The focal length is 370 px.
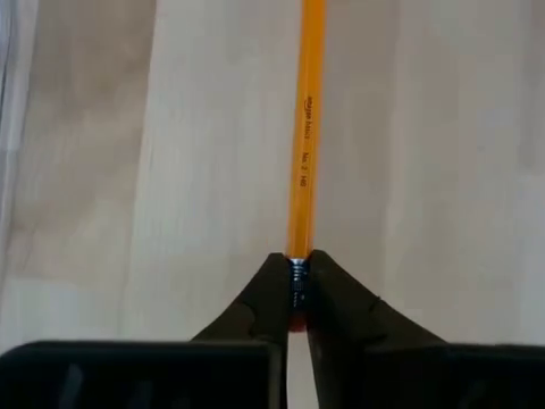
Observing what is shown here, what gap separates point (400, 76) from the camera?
0.137 metres

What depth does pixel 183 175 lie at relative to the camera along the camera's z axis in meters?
0.135

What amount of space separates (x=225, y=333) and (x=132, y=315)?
0.277ft

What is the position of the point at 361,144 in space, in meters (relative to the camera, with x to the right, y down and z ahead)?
(0.032, -0.022, 0.136)

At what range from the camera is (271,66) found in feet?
0.454

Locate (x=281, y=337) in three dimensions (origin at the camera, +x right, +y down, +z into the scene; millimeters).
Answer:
(1, 22, 61)

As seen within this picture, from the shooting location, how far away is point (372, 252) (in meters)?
0.133

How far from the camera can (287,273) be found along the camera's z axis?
0.089 m

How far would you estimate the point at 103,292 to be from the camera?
0.132 metres

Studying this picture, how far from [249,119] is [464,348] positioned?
0.114 meters

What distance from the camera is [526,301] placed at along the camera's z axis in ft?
0.428

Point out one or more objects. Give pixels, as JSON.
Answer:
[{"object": "orange pencil", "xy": [304, 125]}]

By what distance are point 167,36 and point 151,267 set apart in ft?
0.288

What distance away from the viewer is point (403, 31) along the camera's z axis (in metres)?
0.139

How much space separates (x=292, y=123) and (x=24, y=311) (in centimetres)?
12.1
